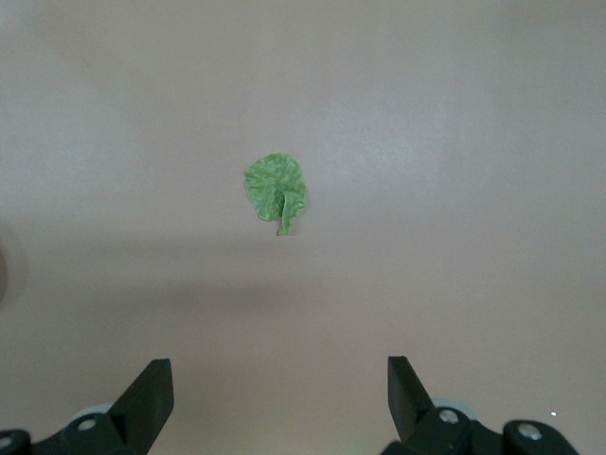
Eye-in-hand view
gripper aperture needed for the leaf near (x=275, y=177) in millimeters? roughly 94 millimetres
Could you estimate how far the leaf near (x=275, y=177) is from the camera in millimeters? roughly 622 millimetres
